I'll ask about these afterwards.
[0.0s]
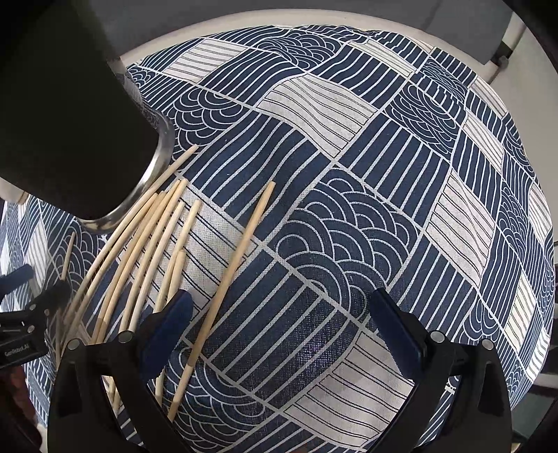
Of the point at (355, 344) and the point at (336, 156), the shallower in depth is the point at (355, 344).
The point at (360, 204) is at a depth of 0.126 m.
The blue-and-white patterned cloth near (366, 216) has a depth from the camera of 0.124 m.
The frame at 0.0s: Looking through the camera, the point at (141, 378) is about 0.046 m away.
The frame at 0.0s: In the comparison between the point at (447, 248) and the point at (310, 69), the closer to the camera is the point at (447, 248).
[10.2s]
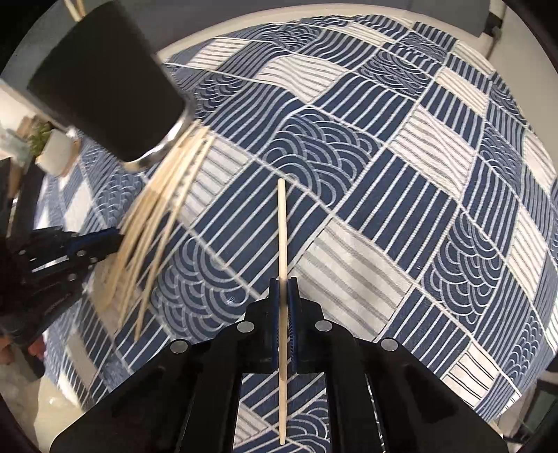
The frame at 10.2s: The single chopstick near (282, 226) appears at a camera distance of 0.134 m.
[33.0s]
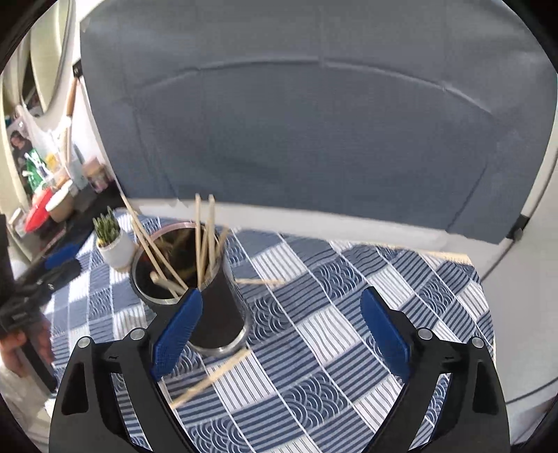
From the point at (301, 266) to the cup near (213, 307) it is 0.212 m.
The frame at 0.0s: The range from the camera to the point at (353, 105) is 0.144 m.
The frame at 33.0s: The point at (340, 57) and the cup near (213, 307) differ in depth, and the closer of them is the cup near (213, 307).
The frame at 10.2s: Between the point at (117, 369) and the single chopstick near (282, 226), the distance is 0.209 m.
